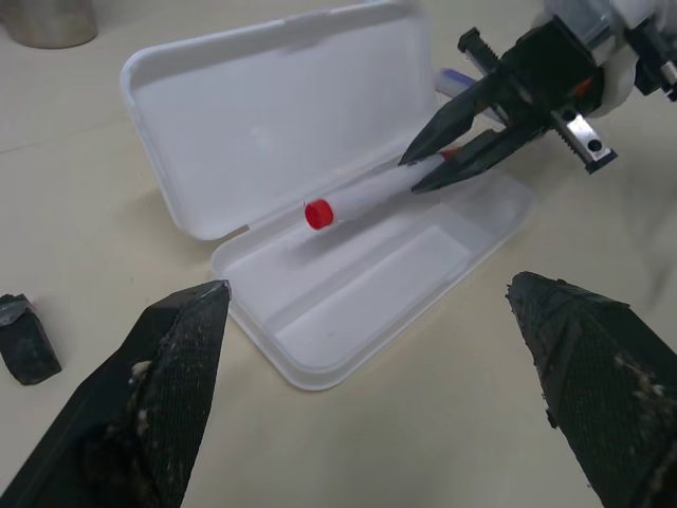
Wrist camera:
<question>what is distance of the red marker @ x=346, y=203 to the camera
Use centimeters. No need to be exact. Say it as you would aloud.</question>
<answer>twenty-two centimetres</answer>
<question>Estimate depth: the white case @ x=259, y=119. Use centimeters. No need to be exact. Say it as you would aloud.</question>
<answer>twenty-one centimetres</answer>
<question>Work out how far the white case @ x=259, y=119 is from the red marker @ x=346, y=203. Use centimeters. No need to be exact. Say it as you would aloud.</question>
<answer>six centimetres</answer>
